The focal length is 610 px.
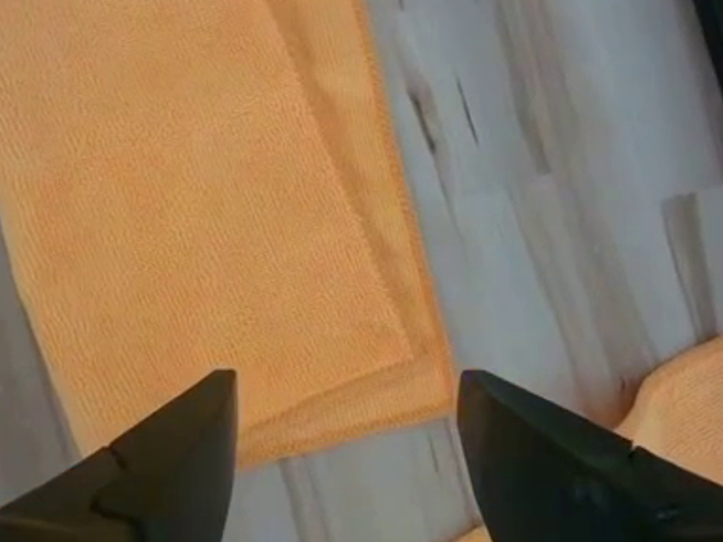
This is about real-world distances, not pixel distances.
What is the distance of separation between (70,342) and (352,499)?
128 mm

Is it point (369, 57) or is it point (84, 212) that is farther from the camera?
point (369, 57)

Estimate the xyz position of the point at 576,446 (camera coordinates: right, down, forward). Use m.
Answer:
(0.026, 0.021, 0.077)

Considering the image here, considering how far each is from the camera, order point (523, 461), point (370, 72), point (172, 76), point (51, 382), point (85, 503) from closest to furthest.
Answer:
point (85, 503) < point (523, 461) < point (51, 382) < point (172, 76) < point (370, 72)

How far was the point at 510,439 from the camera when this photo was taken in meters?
0.088

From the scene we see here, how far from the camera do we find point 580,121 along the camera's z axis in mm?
290

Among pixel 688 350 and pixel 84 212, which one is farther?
pixel 688 350

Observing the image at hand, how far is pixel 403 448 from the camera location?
0.255m

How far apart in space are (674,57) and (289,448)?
9.86 inches

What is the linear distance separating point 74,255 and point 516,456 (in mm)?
197

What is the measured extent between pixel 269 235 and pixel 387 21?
0.108m

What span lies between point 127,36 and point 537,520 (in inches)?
9.16

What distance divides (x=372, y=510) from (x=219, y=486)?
0.583 ft

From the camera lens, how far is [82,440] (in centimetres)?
22.2

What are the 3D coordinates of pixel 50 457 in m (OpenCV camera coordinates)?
(-0.119, 0.071, 0.220)

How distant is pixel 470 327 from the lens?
0.878 feet

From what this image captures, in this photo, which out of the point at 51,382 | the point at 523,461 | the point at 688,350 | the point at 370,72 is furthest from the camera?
the point at 688,350

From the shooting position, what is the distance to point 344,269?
254 mm

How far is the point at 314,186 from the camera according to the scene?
0.254 meters

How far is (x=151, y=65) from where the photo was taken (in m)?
0.240

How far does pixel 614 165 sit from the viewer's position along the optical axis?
292mm

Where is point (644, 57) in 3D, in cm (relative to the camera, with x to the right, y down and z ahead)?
(12.9, -9.8, 30.1)

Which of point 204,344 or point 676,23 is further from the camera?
point 676,23
